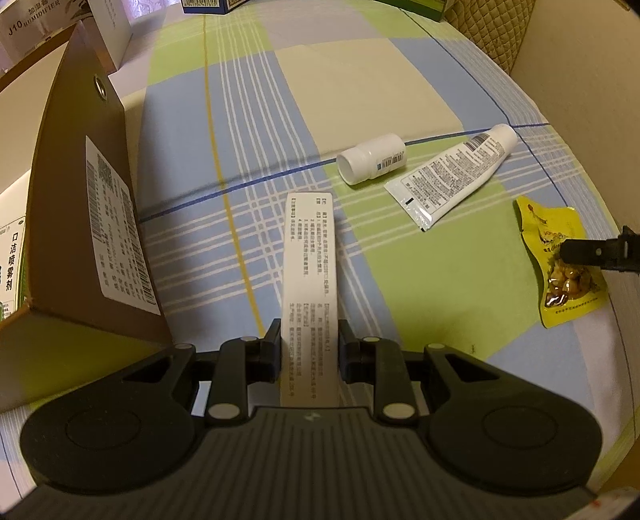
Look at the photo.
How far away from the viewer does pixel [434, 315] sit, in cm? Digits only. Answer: 17
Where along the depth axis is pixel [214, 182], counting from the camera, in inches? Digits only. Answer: 8
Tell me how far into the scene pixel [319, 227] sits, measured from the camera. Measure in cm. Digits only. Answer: 15
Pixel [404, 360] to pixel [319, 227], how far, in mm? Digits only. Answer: 82
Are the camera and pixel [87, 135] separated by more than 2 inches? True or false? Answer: True
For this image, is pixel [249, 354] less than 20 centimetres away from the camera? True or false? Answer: True
